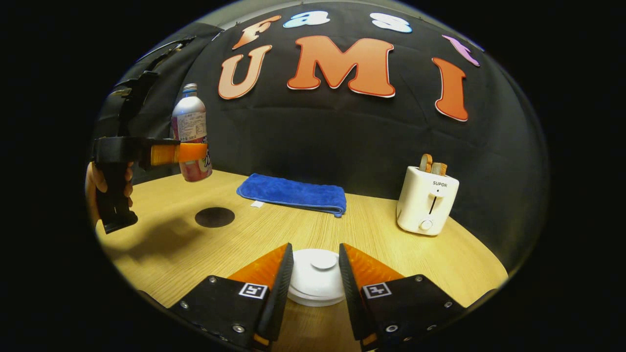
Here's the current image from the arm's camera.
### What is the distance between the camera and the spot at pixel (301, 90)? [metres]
0.450

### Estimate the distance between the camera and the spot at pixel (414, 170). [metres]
0.325

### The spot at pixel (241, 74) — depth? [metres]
0.467

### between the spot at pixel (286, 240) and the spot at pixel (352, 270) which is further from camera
spot at pixel (286, 240)

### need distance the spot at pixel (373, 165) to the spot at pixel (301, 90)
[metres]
0.383

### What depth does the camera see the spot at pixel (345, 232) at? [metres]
0.310

